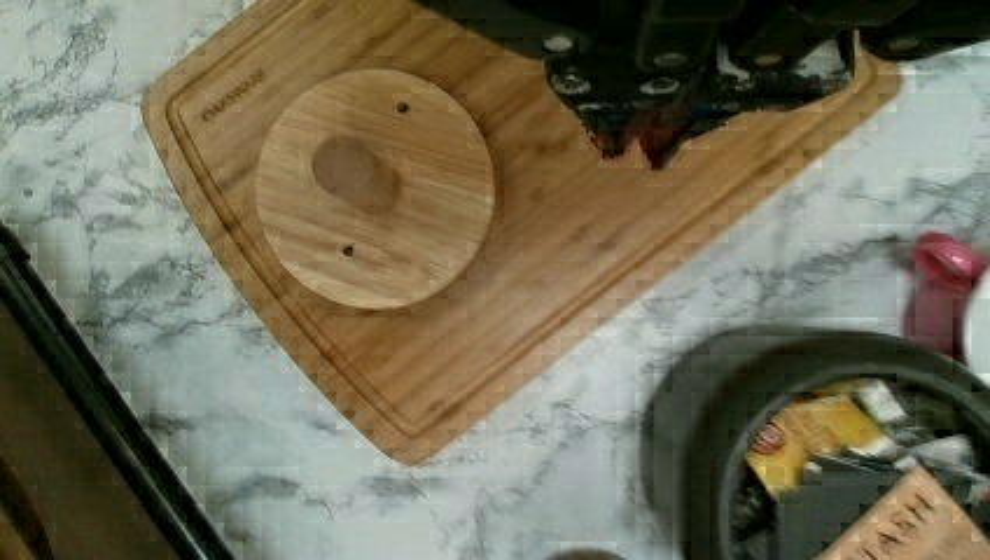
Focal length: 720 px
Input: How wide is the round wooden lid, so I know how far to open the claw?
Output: 14.1 cm.
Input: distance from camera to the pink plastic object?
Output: 40.3 cm.
